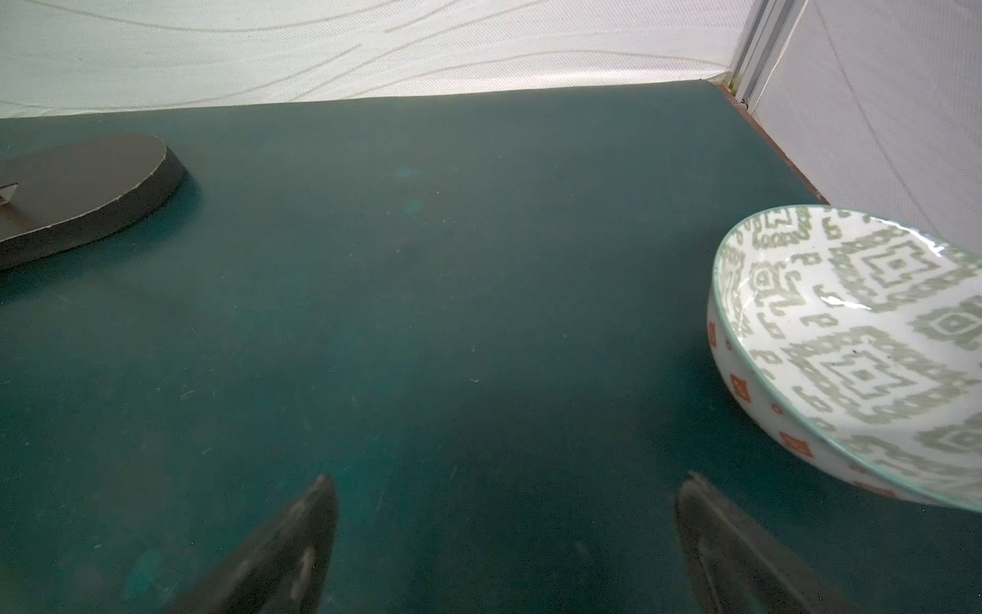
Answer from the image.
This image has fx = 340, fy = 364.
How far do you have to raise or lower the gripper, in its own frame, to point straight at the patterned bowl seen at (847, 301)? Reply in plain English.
Looks like 0.4 inches up.
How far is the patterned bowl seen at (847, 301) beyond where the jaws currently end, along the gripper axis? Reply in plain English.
3.7 inches along the approach axis.
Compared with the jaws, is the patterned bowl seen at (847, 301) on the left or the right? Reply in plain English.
Confirmed: right.
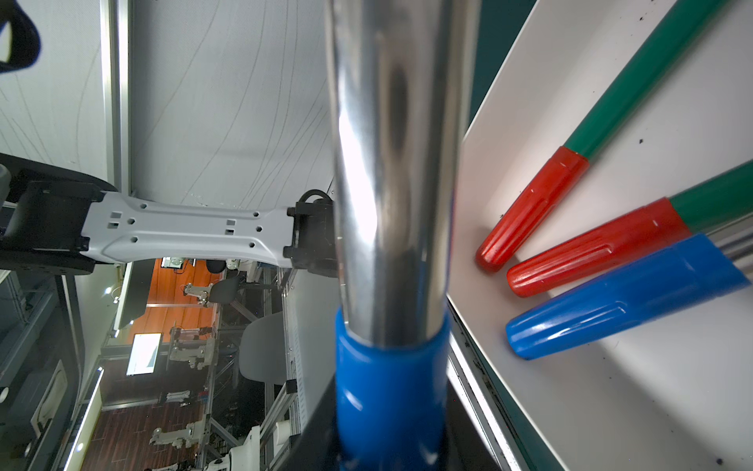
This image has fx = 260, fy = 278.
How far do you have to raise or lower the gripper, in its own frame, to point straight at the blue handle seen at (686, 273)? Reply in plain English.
Looks like 0.6 inches up.
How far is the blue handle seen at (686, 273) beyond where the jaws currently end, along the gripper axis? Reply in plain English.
1.5 inches along the approach axis.
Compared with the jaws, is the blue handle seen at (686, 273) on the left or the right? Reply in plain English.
Confirmed: right.
